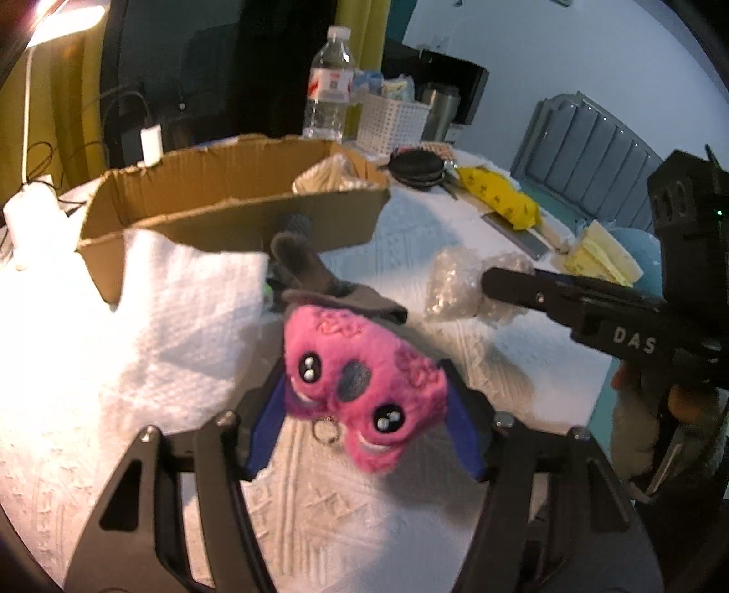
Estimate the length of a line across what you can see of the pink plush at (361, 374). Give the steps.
Physical span ≈ 4.1 cm
Opposite edges: (329, 416), (393, 333)
Span in the image = √((393 − 329)² + (416 − 333)²) = 105 px
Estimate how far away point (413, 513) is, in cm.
11.6
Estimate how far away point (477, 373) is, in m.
0.190
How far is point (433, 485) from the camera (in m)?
0.130
